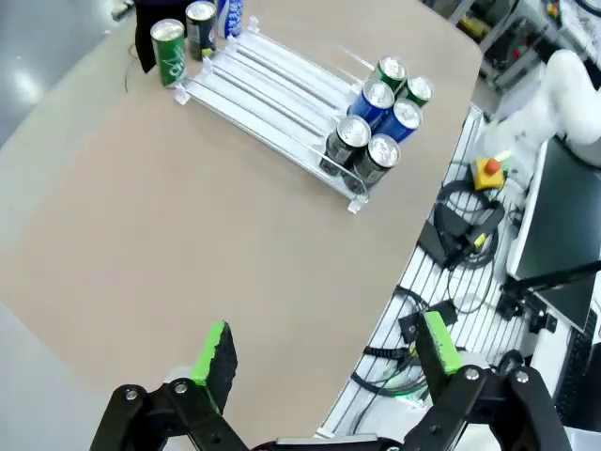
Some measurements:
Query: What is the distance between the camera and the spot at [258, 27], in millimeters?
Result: about 633 millimeters
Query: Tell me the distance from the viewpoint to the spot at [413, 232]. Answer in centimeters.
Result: about 59.9 centimeters
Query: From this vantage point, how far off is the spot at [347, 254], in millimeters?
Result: about 560 millimeters
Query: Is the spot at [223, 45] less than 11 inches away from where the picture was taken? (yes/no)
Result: no
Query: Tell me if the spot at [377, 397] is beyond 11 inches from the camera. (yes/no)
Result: yes
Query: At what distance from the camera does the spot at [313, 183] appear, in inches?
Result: about 22.6 inches
